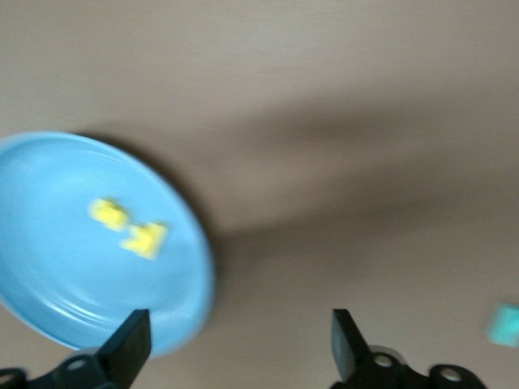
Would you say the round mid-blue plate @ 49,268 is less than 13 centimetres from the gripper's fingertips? Nope.
